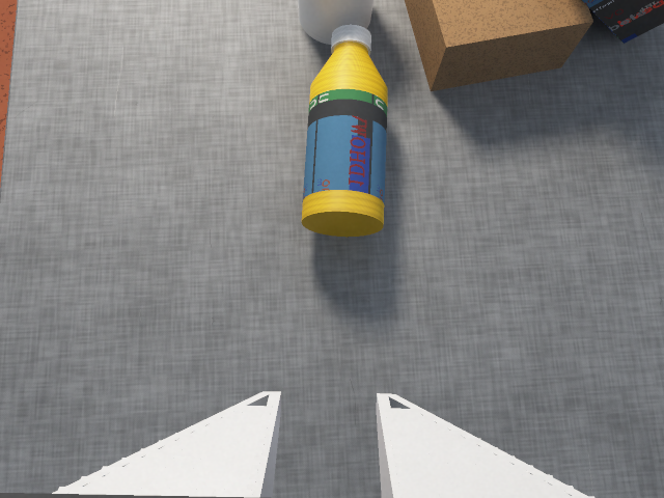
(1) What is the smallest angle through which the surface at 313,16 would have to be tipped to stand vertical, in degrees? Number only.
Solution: 1
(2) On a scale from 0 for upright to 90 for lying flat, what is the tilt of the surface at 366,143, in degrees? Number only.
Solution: 63
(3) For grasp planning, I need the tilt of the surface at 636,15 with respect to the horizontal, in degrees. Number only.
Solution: 90
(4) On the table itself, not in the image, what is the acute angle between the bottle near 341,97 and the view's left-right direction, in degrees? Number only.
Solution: 87
